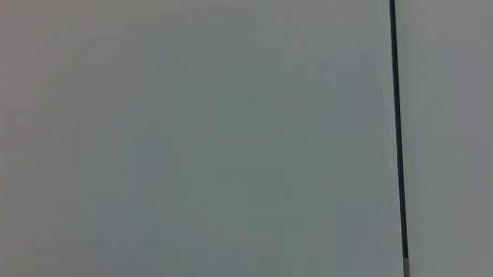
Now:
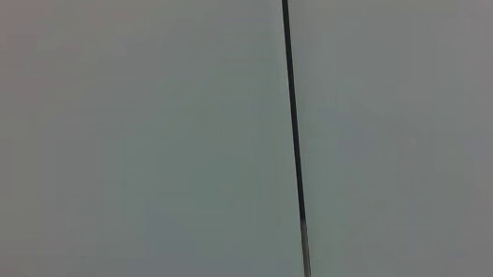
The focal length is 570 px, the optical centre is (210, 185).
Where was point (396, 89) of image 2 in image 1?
out of view
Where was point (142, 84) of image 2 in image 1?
[257, 130]
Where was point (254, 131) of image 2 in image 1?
[360, 177]
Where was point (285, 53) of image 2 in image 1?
[393, 107]
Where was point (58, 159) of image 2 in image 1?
[177, 194]
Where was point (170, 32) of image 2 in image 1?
[285, 85]
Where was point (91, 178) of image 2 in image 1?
[206, 213]
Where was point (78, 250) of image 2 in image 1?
out of view
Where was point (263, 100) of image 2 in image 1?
[370, 148]
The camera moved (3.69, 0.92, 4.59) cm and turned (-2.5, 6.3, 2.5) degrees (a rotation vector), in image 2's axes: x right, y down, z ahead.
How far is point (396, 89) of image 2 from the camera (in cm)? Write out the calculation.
In image 1: out of view, so can't triangulate
Estimated depth: about 42.5 cm
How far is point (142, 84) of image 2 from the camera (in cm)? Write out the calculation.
In image 1: (257, 130)
Lens distortion: small
With the camera's turn undone = (257, 130) rotated by (2.5, -6.3, -2.5) degrees = (191, 104)
Disparity in x = 191 - 142 = 49 px
Pixels from centre = 191 - 210 = -19 px
Depth = (focal length * move right - pixels from centre * move ahead) / disparity = (570 * 3.69 - (-19) * 4.59) / 49 = (2103.3 - (-87.21)) / 49 = 2190.51 / 49 = 44.7 cm
